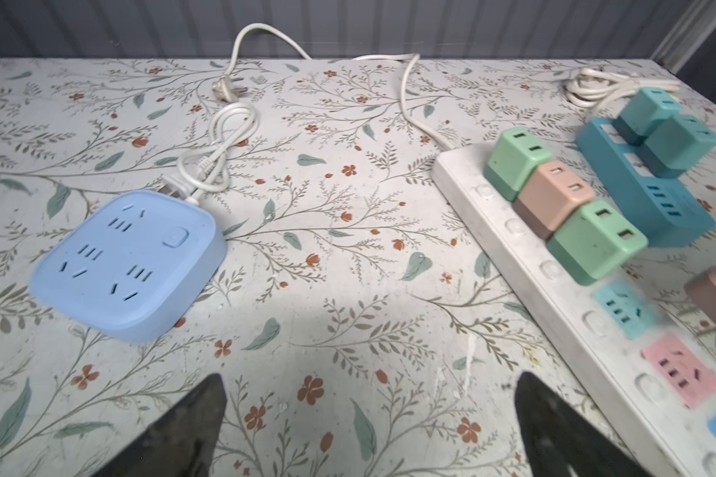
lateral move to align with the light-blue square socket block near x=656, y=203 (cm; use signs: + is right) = 27.9
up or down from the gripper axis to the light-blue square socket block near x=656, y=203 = down
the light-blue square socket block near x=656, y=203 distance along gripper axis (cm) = 19.5
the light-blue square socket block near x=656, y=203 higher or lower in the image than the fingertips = higher
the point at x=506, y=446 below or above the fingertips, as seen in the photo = below
